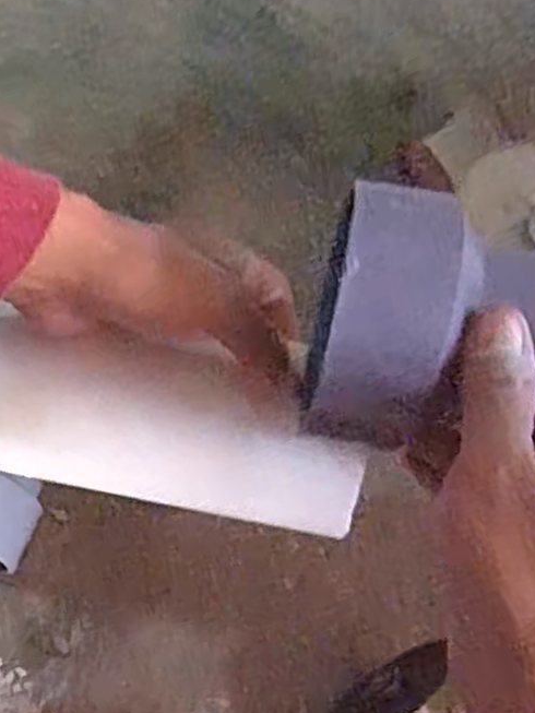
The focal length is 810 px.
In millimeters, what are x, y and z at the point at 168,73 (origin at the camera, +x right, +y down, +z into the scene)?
(-88, -225, 728)

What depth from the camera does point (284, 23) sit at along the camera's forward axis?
2.515ft

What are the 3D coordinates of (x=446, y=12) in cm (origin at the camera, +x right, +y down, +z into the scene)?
(13.8, -27.3, 78.5)

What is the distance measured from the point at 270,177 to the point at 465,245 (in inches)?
16.18

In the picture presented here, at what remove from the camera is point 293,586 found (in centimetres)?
50.4

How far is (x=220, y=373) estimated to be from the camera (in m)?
0.36

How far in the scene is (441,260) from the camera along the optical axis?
28.7 cm

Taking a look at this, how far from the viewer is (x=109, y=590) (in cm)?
49.5

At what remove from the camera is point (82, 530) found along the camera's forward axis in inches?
19.98

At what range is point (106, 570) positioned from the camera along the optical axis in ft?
1.64

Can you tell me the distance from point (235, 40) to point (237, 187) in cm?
14.6

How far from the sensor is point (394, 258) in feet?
0.93

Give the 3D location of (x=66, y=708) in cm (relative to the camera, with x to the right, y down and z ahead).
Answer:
(-12.2, 21.6, 45.7)

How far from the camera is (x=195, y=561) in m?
0.51
